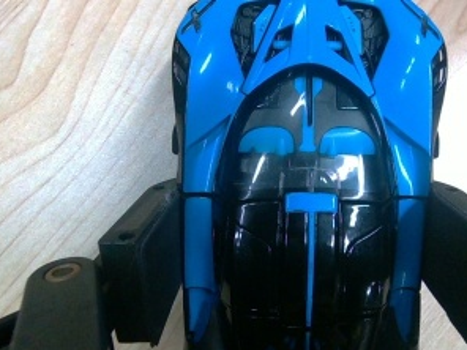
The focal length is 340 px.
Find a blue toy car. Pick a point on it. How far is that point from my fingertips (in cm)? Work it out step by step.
Where the fingertips would meet: at (299, 209), depth ≈ 11.2 cm
Blue toy car: at (311, 76), depth ≈ 7.4 cm
Ahead = object depth − fingertip depth = 7.4 − 11.2 = -3.8 cm
Right of the fingertips ≈ -0.1 cm
Down from the fingertips ≈ -3.1 cm
Distance = √(ahead² + right² + down²) = √((-3.8)² + (-0.1)² + (-3.1)²) = 4.9 cm
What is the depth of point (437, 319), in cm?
12.4
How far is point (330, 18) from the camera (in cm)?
7.6
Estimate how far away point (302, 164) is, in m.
0.072
